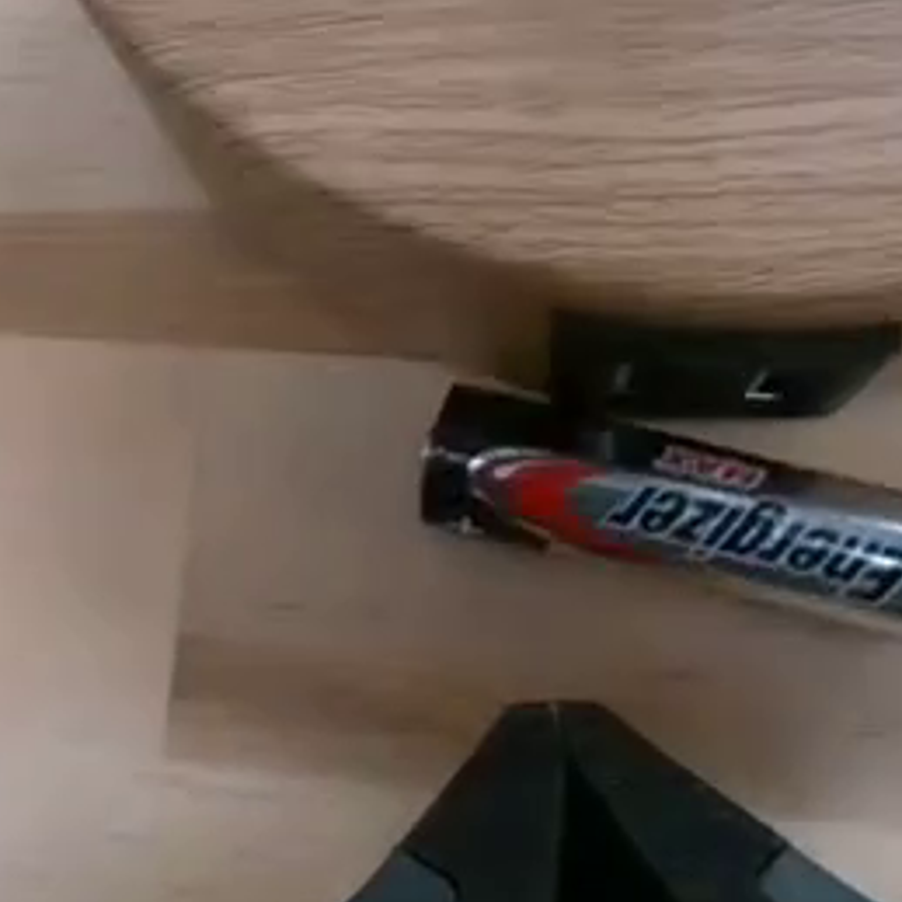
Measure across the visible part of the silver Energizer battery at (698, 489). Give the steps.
Physical size: about 1.2 cm
Endpoints: (682, 564), (709, 445)
Size in the image = sqrt((709 - 682)^2 + (564 - 445)^2) = 122 px
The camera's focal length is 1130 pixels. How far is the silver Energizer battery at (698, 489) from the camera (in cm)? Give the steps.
Depth = focal length * physical size / size in the image = 1130 * 1.2 / 122 = 11.1 cm
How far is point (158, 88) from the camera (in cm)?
9.7
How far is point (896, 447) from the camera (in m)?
0.118
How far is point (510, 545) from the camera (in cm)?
11.5
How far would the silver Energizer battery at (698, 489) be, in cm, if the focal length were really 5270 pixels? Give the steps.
Depth = focal length * physical size / size in the image = 5270 * 1.2 / 122 = 51.8 cm
